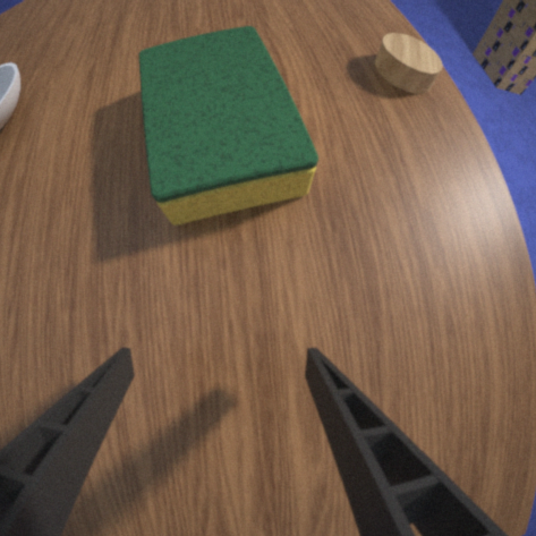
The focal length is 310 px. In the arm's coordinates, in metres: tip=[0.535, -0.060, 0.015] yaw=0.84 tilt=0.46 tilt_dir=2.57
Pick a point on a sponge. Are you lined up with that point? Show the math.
Sponge: pixel (220, 126)
Going straight down, the gripper lands at: (226, 359)
Offset right in the image ≈ 0.000 m
Offset up in the image ≈ 0.098 m
Image right, in the arm's axes = (cos(yaw), sin(yaw)) = (cos(0.84), sin(0.84)) = (0.667, 0.745)
Image up, in the arm's axes = (-sin(yaw), cos(yaw)) = (-0.745, 0.667)
Move = offset right × image right + offset up × image up = 0.000 × (0.667, 0.745) + 0.098 × (-0.745, 0.667) = (-0.073, 0.065) m
Target = tip + move = (0.535, -0.060) + (-0.073, 0.065) = (0.462, 0.005) m
Length of the move = √((-0.073)² + 0.065²) = 0.098 m
Lined up (within 0.02 m)? 0.098 ≥ 0.02, so no
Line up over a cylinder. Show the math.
Cylinder: pixel (408, 62)
Going straight down, the gripper lands at: (226, 359)
Offset right in the image ≈ 0.119 m
Offset up in the image ≈ 0.170 m
Image right, in the arm's axes = (cos(yaw), sin(yaw)) = (cos(0.84), sin(0.84)) = (0.667, 0.745)
Image up, in the arm's axes = (-sin(yaw), cos(yaw)) = (-0.745, 0.667)
Move = offset right × image right + offset up × image up = 0.119 × (0.667, 0.745) + 0.170 × (-0.745, 0.667) = (-0.047, 0.202) m
Target = tip + move = (0.535, -0.060) + (-0.047, 0.202) = (0.488, 0.142) m
Length of the move = √((-0.047)² + 0.202²) = 0.207 m
Lined up before moving (within 0.02 m)? 0.207 ≥ 0.02, so no
